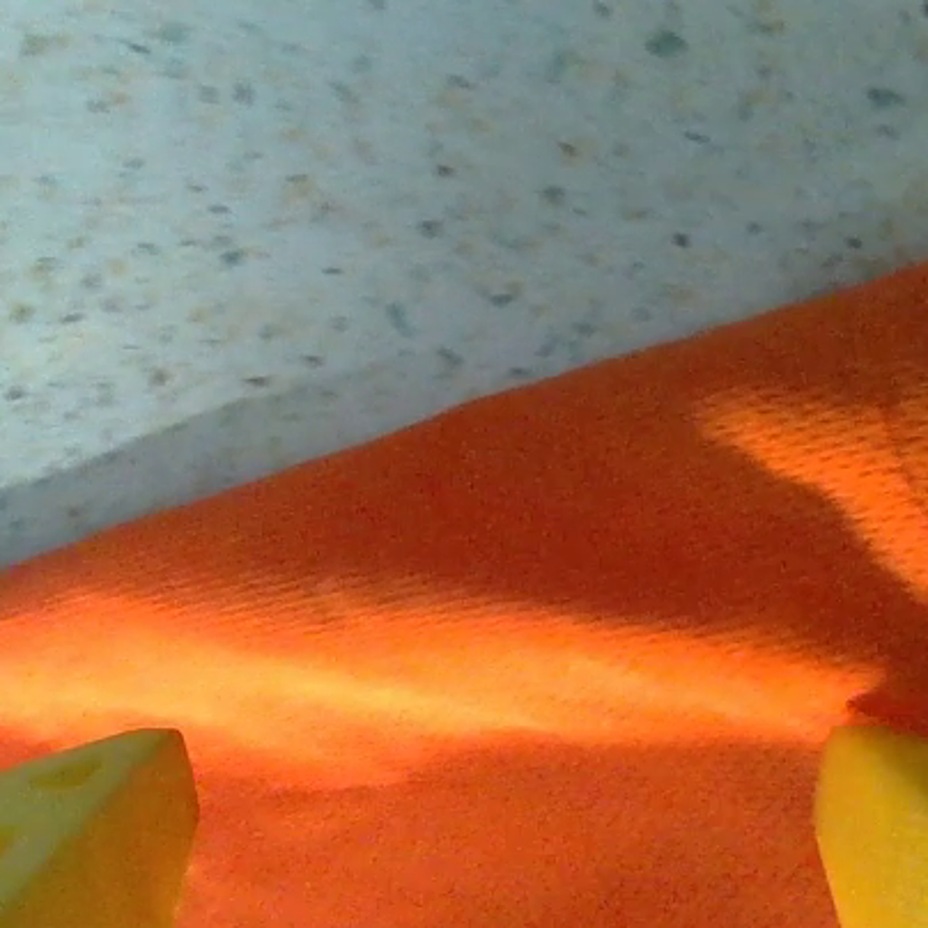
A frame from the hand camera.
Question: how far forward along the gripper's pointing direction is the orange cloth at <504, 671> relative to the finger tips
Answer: 16 millimetres along the approach axis.

